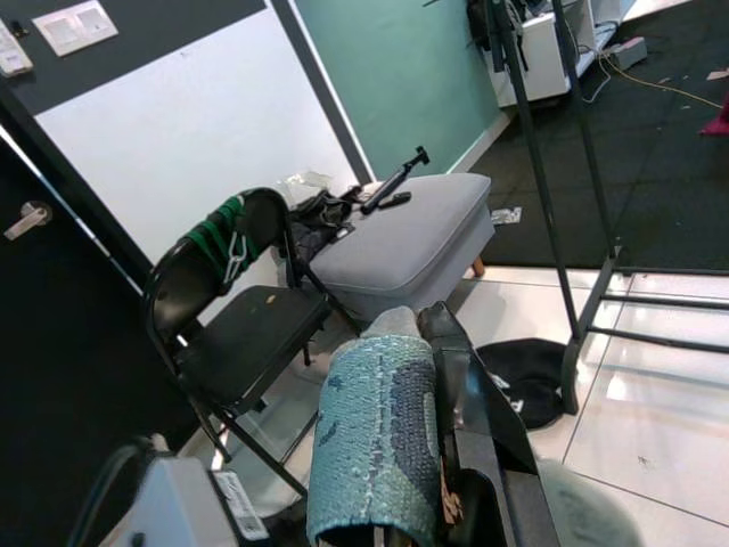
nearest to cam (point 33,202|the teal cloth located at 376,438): The teal cloth located at 376,438
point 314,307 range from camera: 110.2cm
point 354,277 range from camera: 119.6cm
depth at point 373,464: 6.1cm
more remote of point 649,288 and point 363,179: Point 363,179
